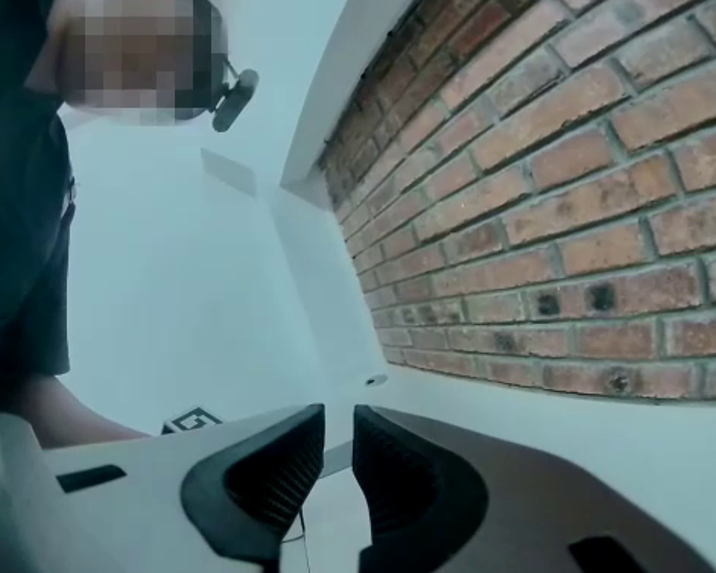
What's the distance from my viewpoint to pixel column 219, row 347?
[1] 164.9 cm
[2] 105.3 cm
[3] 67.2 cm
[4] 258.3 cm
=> [3] 67.2 cm
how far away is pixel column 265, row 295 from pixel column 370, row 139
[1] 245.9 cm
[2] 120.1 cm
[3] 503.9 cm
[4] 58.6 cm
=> [4] 58.6 cm
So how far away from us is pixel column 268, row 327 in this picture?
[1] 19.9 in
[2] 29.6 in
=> [2] 29.6 in
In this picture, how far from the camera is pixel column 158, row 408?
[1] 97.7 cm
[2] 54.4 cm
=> [2] 54.4 cm
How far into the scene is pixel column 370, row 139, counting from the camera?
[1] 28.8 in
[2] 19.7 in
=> [2] 19.7 in
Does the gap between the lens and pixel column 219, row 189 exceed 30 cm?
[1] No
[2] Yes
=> [2] Yes
